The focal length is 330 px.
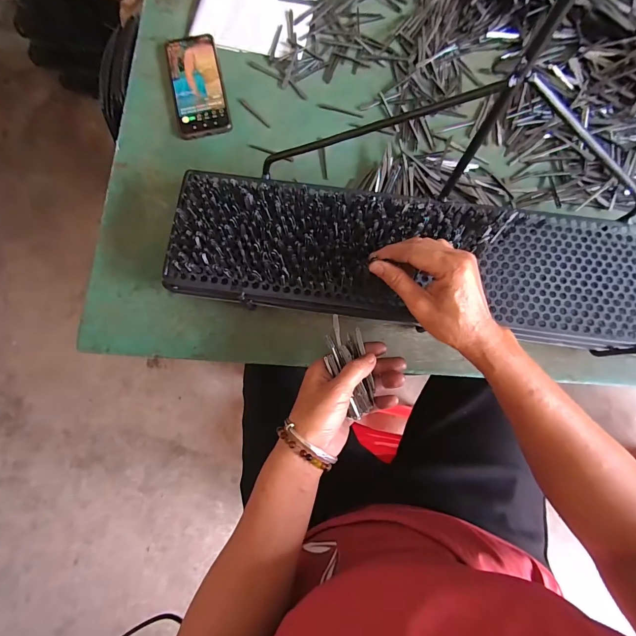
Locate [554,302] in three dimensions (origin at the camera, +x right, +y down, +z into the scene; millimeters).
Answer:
(262, -17, 366)

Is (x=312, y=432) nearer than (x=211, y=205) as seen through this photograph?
Yes

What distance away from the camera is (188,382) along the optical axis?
40.42 inches

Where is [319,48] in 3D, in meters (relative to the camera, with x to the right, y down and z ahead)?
(0.002, -0.417, 0.508)

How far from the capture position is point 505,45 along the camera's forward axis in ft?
1.666

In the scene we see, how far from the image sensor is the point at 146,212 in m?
0.450

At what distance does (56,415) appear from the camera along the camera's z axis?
100.4 centimetres

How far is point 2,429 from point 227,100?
3.807ft

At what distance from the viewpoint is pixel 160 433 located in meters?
0.988

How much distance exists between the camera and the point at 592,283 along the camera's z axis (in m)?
0.372

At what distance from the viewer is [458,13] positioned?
51.2 centimetres

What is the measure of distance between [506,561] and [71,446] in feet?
3.733

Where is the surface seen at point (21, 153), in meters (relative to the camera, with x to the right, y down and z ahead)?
(-1.011, -0.562, 1.117)

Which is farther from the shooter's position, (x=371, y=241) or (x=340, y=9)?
(x=340, y=9)

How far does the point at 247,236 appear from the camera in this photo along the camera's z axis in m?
0.362

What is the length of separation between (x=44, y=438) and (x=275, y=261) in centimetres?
109.7

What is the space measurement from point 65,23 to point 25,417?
1.230 m

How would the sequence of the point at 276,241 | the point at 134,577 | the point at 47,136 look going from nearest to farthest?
the point at 276,241
the point at 134,577
the point at 47,136

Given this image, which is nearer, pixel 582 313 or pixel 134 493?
pixel 582 313

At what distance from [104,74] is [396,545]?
732 millimetres

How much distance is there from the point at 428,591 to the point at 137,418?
97.4 cm

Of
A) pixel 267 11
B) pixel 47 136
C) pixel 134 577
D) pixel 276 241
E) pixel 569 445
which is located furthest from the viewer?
pixel 47 136

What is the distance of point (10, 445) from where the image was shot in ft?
3.210
